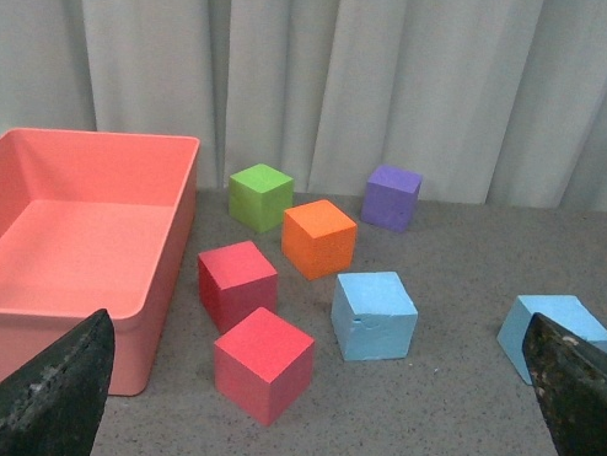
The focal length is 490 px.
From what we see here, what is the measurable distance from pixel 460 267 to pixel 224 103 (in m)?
0.373

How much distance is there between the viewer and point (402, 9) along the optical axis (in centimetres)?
59.2

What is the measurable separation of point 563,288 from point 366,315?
30.1cm

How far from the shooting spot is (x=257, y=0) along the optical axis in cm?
56.8

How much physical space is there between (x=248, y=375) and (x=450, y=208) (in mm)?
477

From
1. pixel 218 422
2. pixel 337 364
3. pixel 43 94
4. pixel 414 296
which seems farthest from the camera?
pixel 43 94

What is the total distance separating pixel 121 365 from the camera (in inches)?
14.58

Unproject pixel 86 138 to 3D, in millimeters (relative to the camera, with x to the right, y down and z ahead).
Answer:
(-273, -113, 601)

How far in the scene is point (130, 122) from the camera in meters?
0.669

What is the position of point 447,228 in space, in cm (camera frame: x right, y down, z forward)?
(19.9, 0.0, 69.4)

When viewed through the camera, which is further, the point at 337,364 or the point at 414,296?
the point at 414,296

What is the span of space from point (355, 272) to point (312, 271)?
0.060 m

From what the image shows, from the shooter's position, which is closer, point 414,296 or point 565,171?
point 414,296

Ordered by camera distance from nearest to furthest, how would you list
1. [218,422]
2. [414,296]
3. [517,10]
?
[218,422] < [414,296] < [517,10]

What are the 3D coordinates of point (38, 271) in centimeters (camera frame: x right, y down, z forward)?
(-29.4, 4.8, 52.3)

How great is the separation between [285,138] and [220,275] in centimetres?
30.2

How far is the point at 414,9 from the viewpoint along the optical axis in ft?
1.997

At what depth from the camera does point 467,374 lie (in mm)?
464

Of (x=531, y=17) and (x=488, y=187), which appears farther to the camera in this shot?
(x=488, y=187)

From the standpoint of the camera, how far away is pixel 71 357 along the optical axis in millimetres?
78

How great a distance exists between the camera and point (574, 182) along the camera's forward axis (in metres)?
0.751

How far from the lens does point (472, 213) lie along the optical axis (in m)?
0.736

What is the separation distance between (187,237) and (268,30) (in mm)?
271
